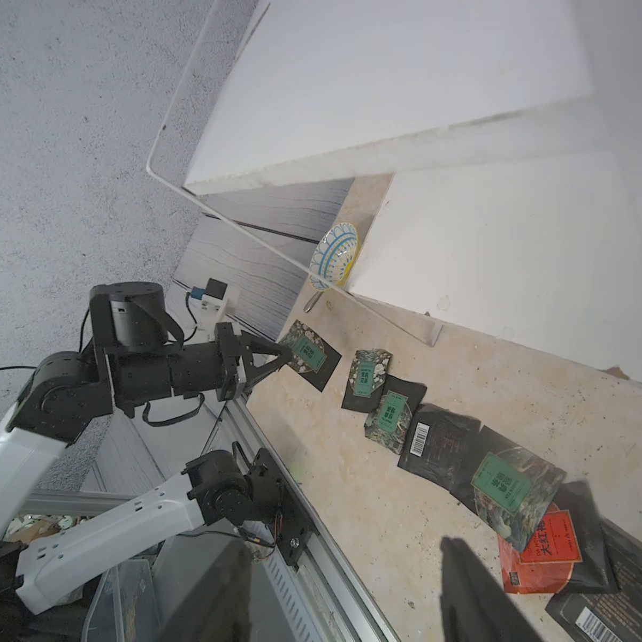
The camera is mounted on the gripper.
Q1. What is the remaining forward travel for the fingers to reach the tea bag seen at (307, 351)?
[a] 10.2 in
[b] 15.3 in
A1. [b] 15.3 in

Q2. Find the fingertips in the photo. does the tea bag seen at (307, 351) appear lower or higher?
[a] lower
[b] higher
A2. [b] higher

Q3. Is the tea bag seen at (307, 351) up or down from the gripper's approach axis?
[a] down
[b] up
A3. [a] down

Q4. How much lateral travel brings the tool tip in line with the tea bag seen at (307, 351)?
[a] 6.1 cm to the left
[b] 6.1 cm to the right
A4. [a] 6.1 cm to the left

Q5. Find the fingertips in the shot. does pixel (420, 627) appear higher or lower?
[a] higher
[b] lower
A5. [b] lower

